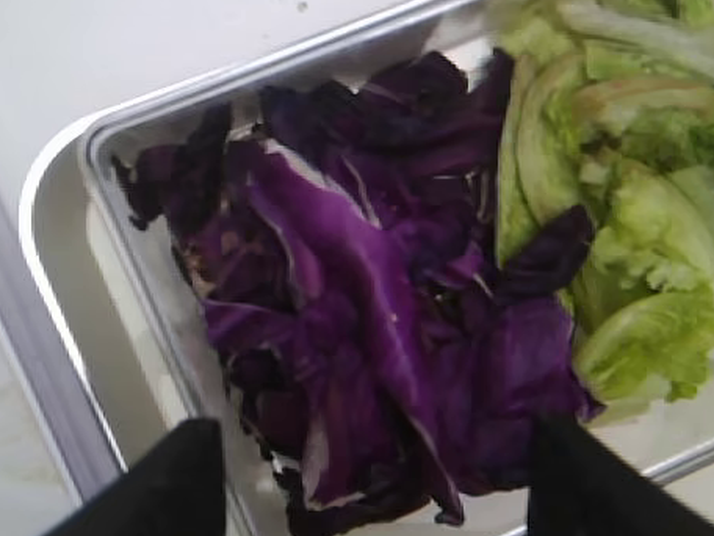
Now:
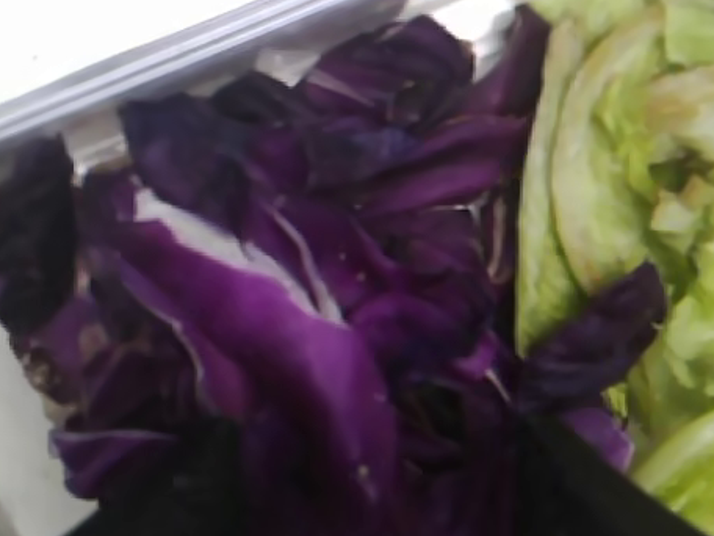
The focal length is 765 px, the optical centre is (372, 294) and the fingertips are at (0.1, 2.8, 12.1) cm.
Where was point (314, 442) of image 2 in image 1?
[362, 305]
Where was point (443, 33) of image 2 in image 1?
[448, 63]
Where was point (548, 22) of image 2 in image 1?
[513, 58]
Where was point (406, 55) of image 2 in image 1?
[424, 76]
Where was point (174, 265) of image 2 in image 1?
[284, 182]
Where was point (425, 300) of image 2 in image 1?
[433, 221]
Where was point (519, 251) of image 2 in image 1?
[497, 198]
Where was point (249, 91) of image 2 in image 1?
[329, 93]
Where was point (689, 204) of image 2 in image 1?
[602, 163]
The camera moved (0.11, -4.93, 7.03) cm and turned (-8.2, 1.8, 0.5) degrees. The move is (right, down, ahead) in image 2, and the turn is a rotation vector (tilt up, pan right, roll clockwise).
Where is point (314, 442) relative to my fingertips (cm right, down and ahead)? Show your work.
In image 1: (362, 305)
Lens distortion: small
Corrected for the turn = (362, 305) rotated by (8.2, -1.8, -0.5) degrees = (337, 195)
Shift in y = 195 - 442 = -247 px
Pixels from centre = 195 - 294 = -99 px
Depth = (focal length * move down - pixels from centre * move ahead) / shift = (765 * (-4.93) - (-99) * 7.03) / (-247) = (-3771.45 - (-695.97)) / (-247) = -3075.48 / (-247) = 12.5 cm
Right of the camera = (x - centre x) * depth / focal length = (314 - 372) * 12.5 / 765 = -0.9 cm
Down from the camera = (y - centre y) * depth / focal length = (442 - 294) * 12.5 / 765 = 2.4 cm
From the fingertips = (right, down, depth) - fingertips = (-0.9, 2.4, 12.5) - (0.1, 2.8, 12.1) = (-1.0, -0.4, 0.4) cm
Between the fingers? yes
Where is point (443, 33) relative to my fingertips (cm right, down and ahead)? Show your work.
In image 1: (448, 63)
Lens distortion: small
Corrected for the turn = (448, 63) rotated by (8.2, -1.8, -0.5) degrees = (425, -63)
Shift in y = -63 - 33 = -96 px
Pixels from centre = -63 - 294 = -357 px
Depth = (focal length * move down - pixels from centre * move ahead) / shift = (765 * (-4.93) - (-357) * 7.03) / (-96) = (-3771.45 - (-2509.71)) / (-96) = -1261.74 / (-96) = 13.1 cm
Right of the camera = (x - centre x) * depth / focal length = (443 - 372) * 13.1 / 765 = 1.2 cm
Down from the camera = (y - centre y) * depth / focal length = (33 - 294) * 13.1 / 765 = -4.5 cm
From the fingertips = (right, down, depth) - fingertips = (1.2, -4.5, 13.1) - (0.1, 2.8, 12.1) = (1.1, -7.3, 1.0) cm
Between the fingers? no
